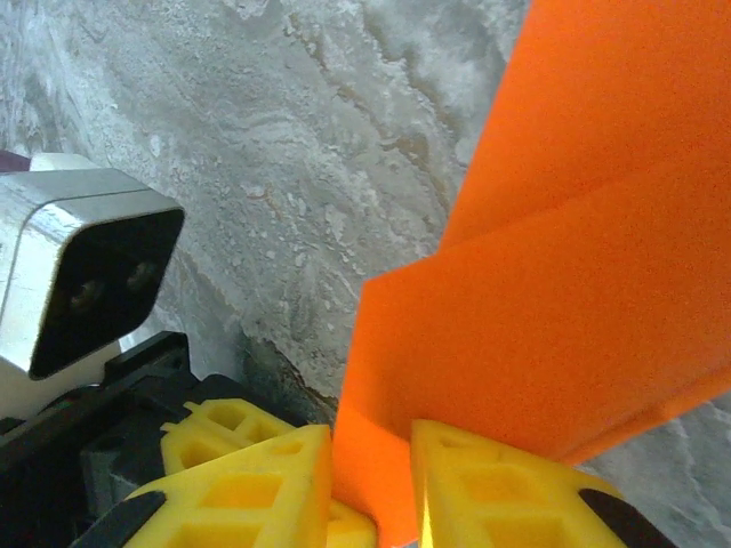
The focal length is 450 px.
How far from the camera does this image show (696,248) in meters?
0.07

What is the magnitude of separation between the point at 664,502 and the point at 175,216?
0.418 ft

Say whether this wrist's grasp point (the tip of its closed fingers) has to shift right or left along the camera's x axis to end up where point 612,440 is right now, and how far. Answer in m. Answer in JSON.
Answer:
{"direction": "right", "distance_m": 0.045}

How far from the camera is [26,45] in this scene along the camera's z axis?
0.34 m

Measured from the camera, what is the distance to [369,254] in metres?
0.12

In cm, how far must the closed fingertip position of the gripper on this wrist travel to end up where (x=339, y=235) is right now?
6.1

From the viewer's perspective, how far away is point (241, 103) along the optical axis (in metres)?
0.16

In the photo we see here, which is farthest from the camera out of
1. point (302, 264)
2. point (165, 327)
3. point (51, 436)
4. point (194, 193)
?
point (165, 327)

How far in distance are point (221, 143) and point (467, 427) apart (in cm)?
13.6

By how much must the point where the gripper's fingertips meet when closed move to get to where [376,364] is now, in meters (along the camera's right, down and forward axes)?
(0.001, -0.015, 0.009)

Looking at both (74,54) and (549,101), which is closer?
(549,101)

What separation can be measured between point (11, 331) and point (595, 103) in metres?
0.12

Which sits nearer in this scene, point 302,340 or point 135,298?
point 135,298

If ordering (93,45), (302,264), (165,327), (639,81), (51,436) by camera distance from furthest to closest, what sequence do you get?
(93,45) → (165,327) → (302,264) → (51,436) → (639,81)

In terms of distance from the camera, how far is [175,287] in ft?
0.69

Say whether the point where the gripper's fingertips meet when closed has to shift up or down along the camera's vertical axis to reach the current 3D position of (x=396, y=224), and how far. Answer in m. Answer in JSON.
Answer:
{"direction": "up", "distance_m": 0.049}

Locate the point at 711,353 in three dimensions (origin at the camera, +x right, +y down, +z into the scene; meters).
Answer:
(0.055, 0.013, 0.070)

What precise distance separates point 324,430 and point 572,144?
71mm

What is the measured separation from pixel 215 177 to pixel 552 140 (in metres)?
0.13

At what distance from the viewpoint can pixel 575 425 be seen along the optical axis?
0.271ft

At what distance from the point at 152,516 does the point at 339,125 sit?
0.338ft

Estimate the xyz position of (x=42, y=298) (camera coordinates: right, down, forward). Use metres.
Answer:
(-0.067, 0.005, 0.091)

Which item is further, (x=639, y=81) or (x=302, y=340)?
(x=302, y=340)

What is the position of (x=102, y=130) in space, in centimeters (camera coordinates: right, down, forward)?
(-15.2, -8.2, 25.3)

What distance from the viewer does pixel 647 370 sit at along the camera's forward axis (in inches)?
2.95

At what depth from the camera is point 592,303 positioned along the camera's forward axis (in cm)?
7.7

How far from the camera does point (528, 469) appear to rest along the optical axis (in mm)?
70
